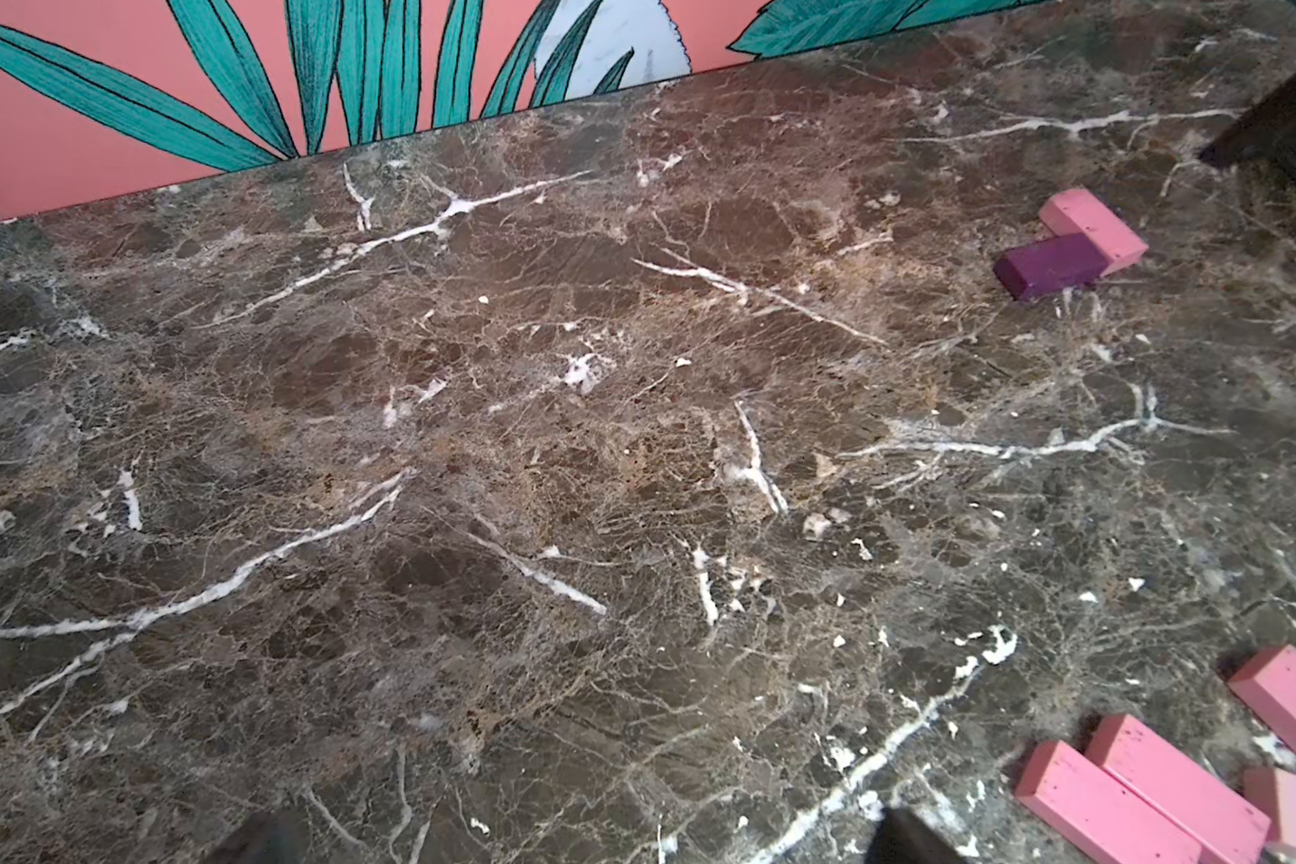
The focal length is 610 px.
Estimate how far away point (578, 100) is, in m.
0.491
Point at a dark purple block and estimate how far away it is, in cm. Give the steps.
Location: (1047, 267)
Edges: (999, 279), (1103, 252)
Size in the image = √((1103 − 999)² + (279 − 252)²) = 107 px
Actual size ≈ 6.9 cm
Distance = focal length × actual size ÷ size in the image = 610 × 6.9 ÷ 107 = 39.3 cm
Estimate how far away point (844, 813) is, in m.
0.271
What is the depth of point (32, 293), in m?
0.410
